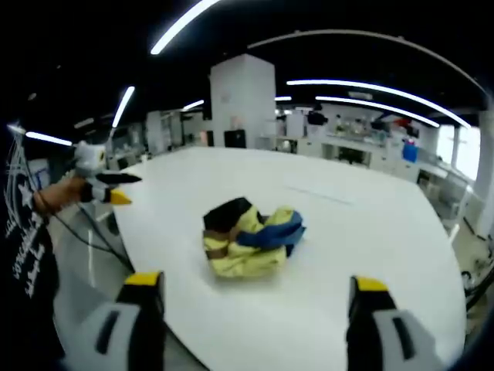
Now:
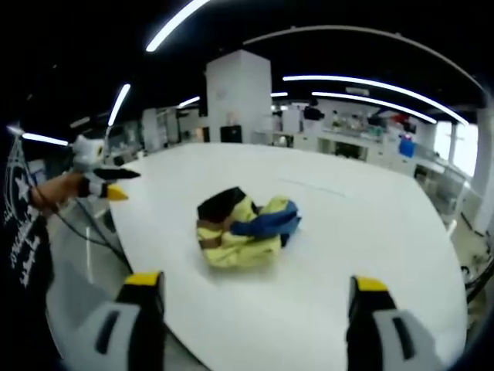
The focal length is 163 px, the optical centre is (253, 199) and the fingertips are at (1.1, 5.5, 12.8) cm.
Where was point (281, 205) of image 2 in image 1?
[286, 216]
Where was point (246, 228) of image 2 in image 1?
[252, 239]
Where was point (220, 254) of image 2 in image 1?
[226, 264]
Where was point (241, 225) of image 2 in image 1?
[247, 235]
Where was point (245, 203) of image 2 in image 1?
[250, 213]
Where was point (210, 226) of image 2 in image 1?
[216, 235]
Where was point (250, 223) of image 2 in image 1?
[256, 234]
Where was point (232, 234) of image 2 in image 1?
[238, 245]
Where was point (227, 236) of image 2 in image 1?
[233, 246]
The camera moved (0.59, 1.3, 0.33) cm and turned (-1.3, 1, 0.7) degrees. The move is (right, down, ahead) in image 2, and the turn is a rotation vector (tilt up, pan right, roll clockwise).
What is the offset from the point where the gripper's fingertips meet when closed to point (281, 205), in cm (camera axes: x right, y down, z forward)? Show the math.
Same point in image 1: (286, 216)
Lens distortion: small
Without the rotation = (286, 216) rotated by (1.3, -1, -0.7) degrees = (283, 212)
Shift in y = 212 - 205 = 7 px, too small to triangulate
Estimated depth: about 32.3 cm
Right of the camera = (x - centre x) * depth / focal length = (281 - 253) * 32.3 / 163 = 5.5 cm
Down from the camera = (y - centre y) * depth / focal length = (205 - 199) * 32.3 / 163 = 1.2 cm
From the fingertips = (right, down, depth) - fingertips = (5.5, 1.2, 32.3) - (1.1, 5.5, 12.8) = (4.4, -4.3, 19.5) cm
Would the fingertips close on that exact spot? no
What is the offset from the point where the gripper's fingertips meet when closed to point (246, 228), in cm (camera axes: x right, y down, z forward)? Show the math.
Same point in image 1: (252, 239)
Lens distortion: small
Without the rotation = (252, 239) rotated by (1.3, -1, -0.7) degrees = (250, 235)
Shift in y = 235 - 228 = 7 px, too small to triangulate
Estimated depth: about 27.5 cm
Right of the camera = (x - centre x) * depth / focal length = (246 - 253) * 27.5 / 163 = -1.2 cm
Down from the camera = (y - centre y) * depth / focal length = (228 - 199) * 27.5 / 163 = 4.9 cm
From the fingertips = (right, down, depth) - fingertips = (-1.2, 4.9, 27.5) - (1.1, 5.5, 12.8) = (-2.3, -0.6, 14.7) cm
Would the fingertips close on that exact spot? no
